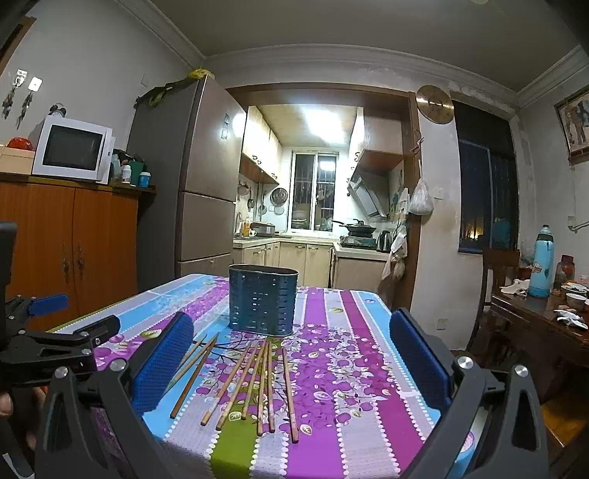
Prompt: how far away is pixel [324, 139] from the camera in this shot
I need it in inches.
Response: 134.3 in.

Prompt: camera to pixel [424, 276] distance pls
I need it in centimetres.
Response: 152.8 cm.

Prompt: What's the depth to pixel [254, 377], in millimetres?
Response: 319 mm.

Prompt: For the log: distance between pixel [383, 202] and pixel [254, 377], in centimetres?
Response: 241.0 cm.

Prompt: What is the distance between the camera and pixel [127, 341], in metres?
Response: 0.348 m.

